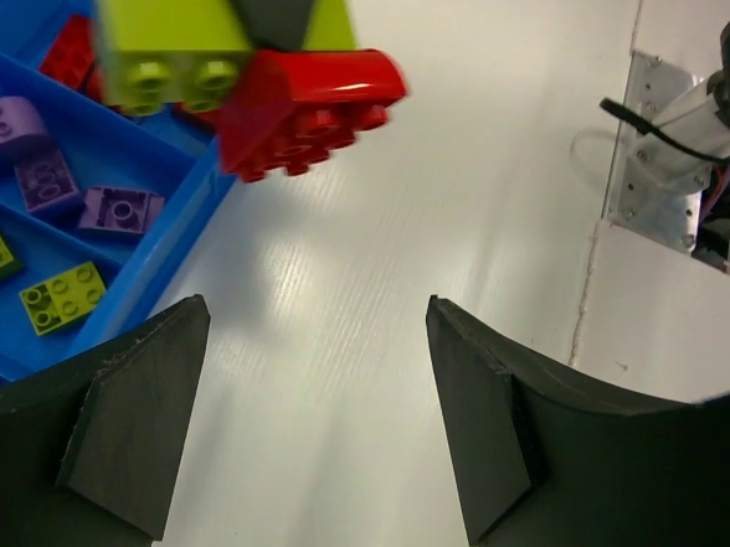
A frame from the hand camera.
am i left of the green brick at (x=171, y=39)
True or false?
false
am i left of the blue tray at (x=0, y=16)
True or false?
false
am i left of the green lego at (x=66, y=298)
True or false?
false
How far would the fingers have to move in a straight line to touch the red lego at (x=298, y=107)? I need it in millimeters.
Straight-line range from the fingertips to the red lego at (x=298, y=107): 66 millimeters.
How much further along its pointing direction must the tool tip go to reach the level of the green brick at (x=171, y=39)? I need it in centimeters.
Ignoring sideways offset, the green brick at (x=171, y=39) is ahead of the fingertips along the tool axis by 2.2 centimeters.
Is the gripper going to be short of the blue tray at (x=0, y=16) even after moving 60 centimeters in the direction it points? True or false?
false
